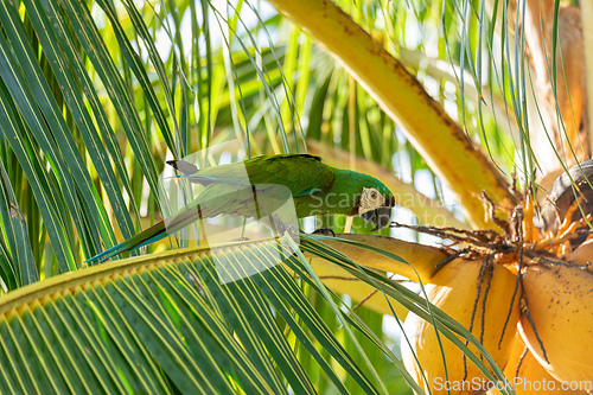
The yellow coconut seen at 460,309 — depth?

1150 mm

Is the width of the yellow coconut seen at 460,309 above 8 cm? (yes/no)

yes

